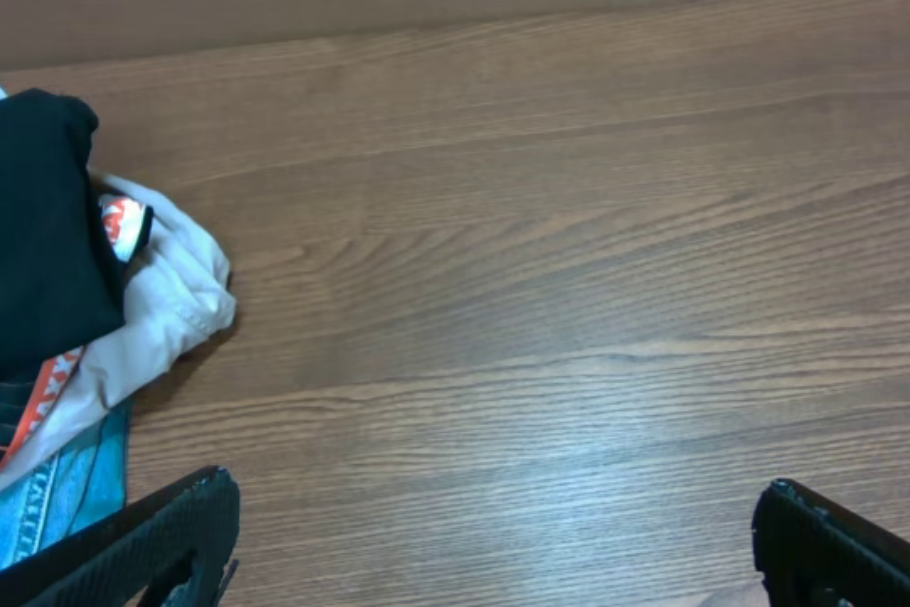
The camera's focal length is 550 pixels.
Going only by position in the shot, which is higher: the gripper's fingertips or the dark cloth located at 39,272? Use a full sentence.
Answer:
In the shot, the dark cloth located at 39,272 appears higher than the gripper's fingertips.
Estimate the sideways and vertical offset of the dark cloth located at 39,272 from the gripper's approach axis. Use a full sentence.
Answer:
To line the gripper up with the dark cloth located at 39,272 in its own frame, it should move 224 millimeters to the left and 29 millimeters down.
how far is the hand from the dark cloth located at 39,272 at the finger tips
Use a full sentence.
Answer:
The dark cloth located at 39,272 is located 284 millimeters from the end effector's fingertips.
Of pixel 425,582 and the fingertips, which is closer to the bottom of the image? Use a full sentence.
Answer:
Pixel 425,582 is closer to the bottom edge than the fingertips.
